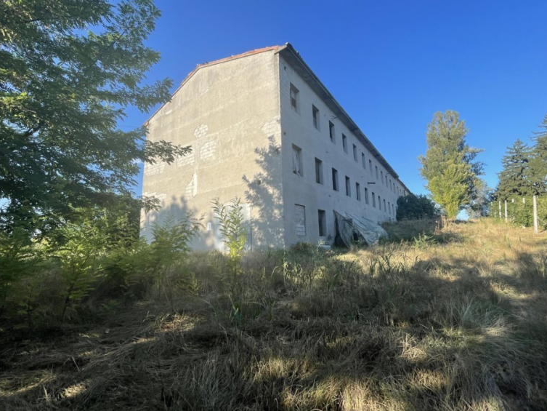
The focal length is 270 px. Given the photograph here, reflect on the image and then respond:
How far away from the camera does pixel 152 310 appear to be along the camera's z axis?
3.55m

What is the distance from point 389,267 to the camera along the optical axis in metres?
4.71

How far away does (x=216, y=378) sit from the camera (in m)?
2.00

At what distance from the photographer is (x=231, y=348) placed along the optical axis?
242cm

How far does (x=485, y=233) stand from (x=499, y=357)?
11.8 metres

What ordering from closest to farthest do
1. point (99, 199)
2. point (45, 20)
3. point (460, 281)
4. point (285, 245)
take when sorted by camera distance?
point (460, 281), point (45, 20), point (99, 199), point (285, 245)

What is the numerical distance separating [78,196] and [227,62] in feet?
32.4

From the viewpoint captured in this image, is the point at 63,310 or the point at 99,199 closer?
the point at 63,310

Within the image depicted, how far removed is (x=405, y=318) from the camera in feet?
9.95

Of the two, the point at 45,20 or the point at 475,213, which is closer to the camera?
the point at 45,20

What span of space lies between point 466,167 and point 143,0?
30956 millimetres

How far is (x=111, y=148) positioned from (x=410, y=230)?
58.1 feet

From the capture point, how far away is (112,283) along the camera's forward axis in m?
4.22

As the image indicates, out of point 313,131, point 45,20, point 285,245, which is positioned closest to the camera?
point 45,20

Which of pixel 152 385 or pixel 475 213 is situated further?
pixel 475 213

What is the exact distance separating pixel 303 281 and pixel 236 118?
9.82 meters

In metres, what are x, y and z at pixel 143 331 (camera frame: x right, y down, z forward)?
(-1.39, 1.35, 2.95)

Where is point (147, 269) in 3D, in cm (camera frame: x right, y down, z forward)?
(-196, 99, 426)

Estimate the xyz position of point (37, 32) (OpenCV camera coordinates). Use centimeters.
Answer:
(-436, -320, 514)

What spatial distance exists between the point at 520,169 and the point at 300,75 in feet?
61.1

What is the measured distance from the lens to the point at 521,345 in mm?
2304

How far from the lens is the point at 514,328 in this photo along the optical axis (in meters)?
2.68

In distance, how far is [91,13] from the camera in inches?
214
